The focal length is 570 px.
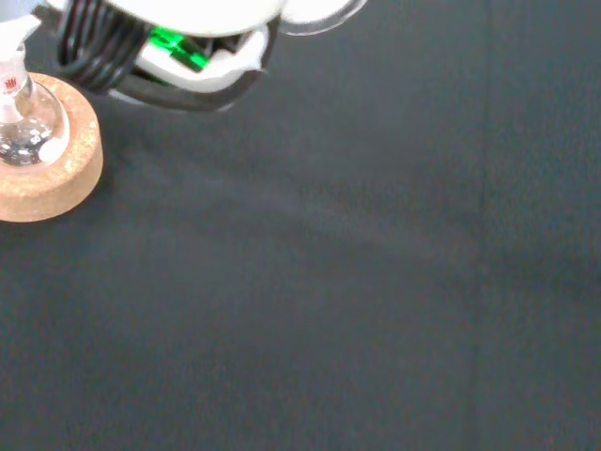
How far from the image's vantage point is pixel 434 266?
35.6 cm

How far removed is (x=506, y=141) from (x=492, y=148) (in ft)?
0.049

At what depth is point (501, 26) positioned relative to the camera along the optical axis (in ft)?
1.552

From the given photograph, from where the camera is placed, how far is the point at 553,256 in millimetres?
379

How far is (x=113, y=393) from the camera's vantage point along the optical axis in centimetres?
28.3

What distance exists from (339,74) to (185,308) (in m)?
0.204

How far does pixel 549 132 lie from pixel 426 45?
4.44 inches

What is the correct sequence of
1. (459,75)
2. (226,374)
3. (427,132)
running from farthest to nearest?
(459,75) > (427,132) > (226,374)

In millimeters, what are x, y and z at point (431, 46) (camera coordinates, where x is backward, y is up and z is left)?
(-444, 139, -99)

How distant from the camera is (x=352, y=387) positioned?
31.0cm

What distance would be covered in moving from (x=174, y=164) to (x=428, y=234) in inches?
6.48

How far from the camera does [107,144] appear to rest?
0.344m

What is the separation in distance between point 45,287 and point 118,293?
36 millimetres

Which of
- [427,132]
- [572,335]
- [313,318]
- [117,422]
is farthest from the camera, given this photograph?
[427,132]

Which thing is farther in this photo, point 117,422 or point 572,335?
point 572,335

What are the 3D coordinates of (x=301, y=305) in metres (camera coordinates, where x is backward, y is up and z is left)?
(-0.325, -0.045, 0.001)

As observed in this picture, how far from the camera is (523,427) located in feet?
1.055

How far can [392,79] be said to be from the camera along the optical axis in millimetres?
420

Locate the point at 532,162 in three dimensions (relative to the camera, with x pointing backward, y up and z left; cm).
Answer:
(-41.3, 4.6, -16.4)

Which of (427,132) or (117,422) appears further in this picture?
(427,132)

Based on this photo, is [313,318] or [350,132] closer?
[313,318]

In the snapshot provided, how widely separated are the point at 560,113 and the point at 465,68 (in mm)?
80

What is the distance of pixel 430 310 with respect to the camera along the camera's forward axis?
0.342 m
